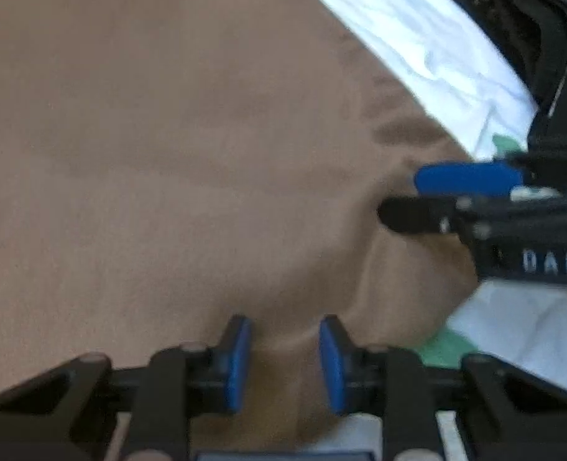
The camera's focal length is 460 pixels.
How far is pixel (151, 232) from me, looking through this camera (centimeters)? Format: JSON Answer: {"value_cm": 18.0}
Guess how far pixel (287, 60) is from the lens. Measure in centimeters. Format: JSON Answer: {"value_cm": 26.0}
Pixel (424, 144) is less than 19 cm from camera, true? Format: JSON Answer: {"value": false}
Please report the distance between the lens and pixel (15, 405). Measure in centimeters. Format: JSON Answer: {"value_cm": 7.6}
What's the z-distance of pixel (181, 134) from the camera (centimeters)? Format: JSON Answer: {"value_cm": 20.8}
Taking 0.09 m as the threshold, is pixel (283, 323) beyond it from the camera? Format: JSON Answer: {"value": true}
